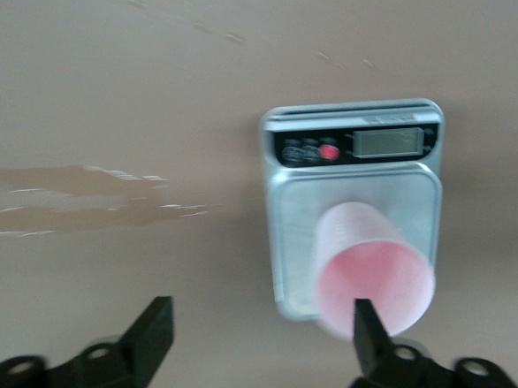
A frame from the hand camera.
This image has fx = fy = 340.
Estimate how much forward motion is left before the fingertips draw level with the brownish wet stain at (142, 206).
6.4 in along the approach axis.
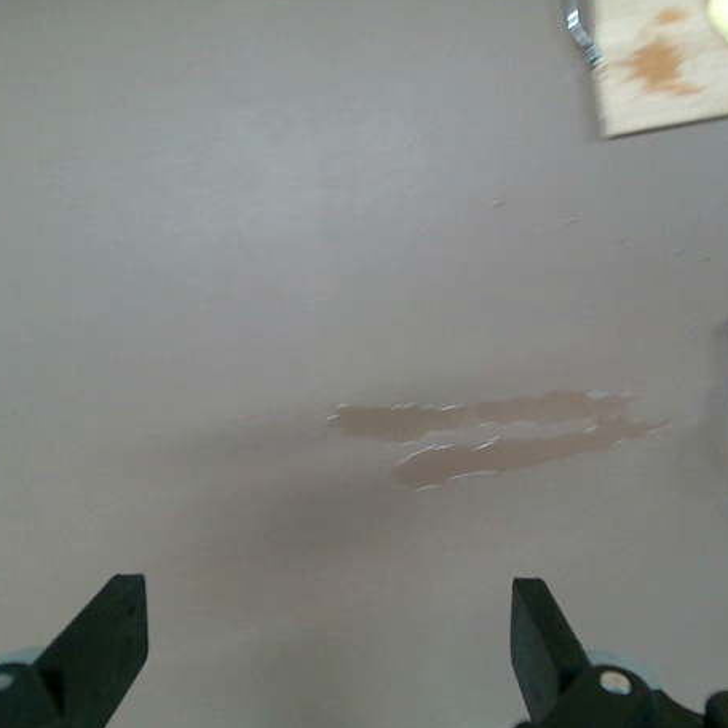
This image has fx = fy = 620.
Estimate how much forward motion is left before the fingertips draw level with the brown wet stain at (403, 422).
15.9 in along the approach axis.
